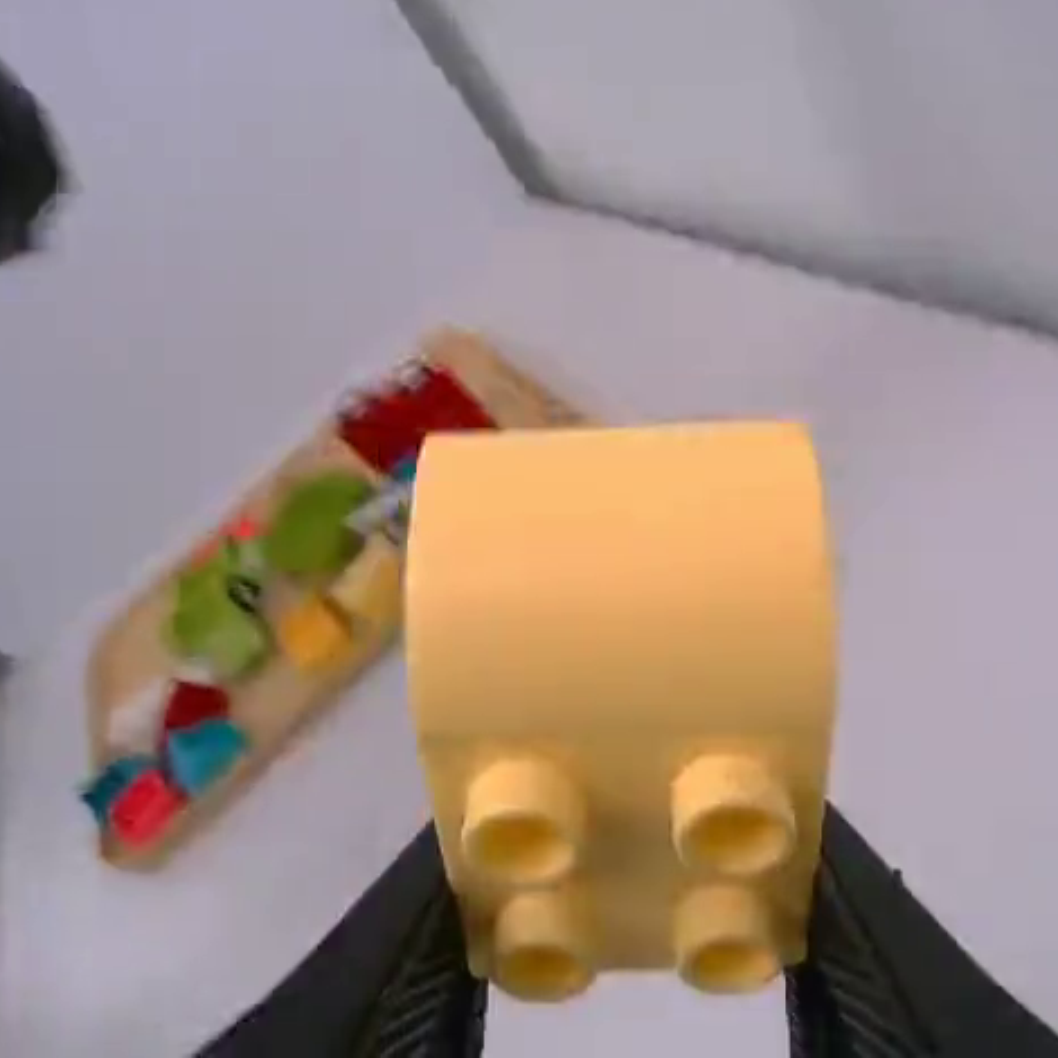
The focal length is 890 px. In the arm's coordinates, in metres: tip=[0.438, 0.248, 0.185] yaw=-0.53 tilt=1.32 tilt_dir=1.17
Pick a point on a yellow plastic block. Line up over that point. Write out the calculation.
Yellow plastic block: pixel (620, 590)
Where the gripper would land: below the image
Error right in the image ≈ 0.019 m
Error up in the image ≈ -0.002 m
Image right, in the arm's axes = (cos(yaw), sin(yaw)) = (cos(-0.53), sin(-0.53)) = (0.863, -0.506)
Image up, in the arm's axes = (-sin(yaw), cos(yaw)) = (0.506, 0.863)
Move = error right · image right + error up · image up = 0.019 · (0.863, -0.506) + (-0.002) · (0.506, 0.863) = (0.015, -0.011) m
Target = tip + move = (0.438, 0.248) + (0.015, -0.011) = (0.453, 0.237) m
Length of the move = √(0.015² + (-0.011)²) = 0.019 m
Lined up already (within 0.02 m)? 0.019 < 0.02, so yes
